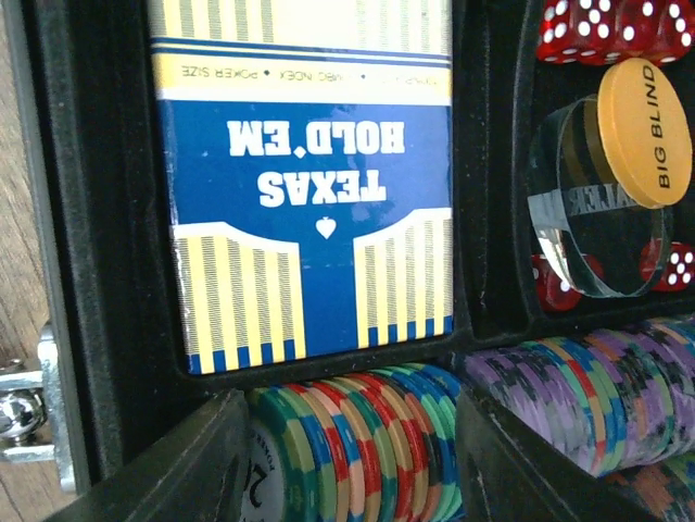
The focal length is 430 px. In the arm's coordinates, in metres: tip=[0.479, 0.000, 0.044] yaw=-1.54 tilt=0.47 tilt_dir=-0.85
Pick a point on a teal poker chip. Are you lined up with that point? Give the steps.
Teal poker chip: at (280, 488)
Going straight down, the gripper lands at: (352, 414)
Error right in the image: about -0.017 m
Error up in the image: about -0.011 m
Image right, in the arm's axes = (cos(yaw), sin(yaw)) = (cos(-1.54), sin(-1.54)) = (0.031, -1.000)
Image up, in the arm's axes = (-sin(yaw), cos(yaw)) = (1.000, 0.031)
Move = error right * image right + error up * image up = -0.017 * (0.031, -1.000) + (-0.011) * (1.000, 0.031) = (-0.012, 0.017) m
New position = tip + move = (0.479, 0.000) + (-0.012, 0.017) = (0.467, 0.017) m
Length of the move = sqrt((-0.012)^2 + 0.017^2) = 0.021 m
Lined up (within 0.02 m)? 0.021 >= 0.02, so no
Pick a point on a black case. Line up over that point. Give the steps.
Black case: at (85, 89)
Going straight down, the gripper lands at: (352, 414)
Error right in the image: about -0.047 m
Error up in the image: about 0.065 m
Image right, in the arm's axes = (cos(yaw), sin(yaw)) = (cos(-1.54), sin(-1.54)) = (0.031, -1.000)
Image up, in the arm's axes = (-sin(yaw), cos(yaw)) = (1.000, 0.031)
Move = error right * image right + error up * image up = -0.047 * (0.031, -1.000) + 0.065 * (1.000, 0.031) = (0.064, 0.049) m
New position = tip + move = (0.479, 0.000) + (0.064, 0.049) = (0.543, 0.049) m
Length of the move = sqrt(0.064^2 + 0.049^2) = 0.081 m
Lined up before moving (within 0.02 m)? 0.081 >= 0.02, so no
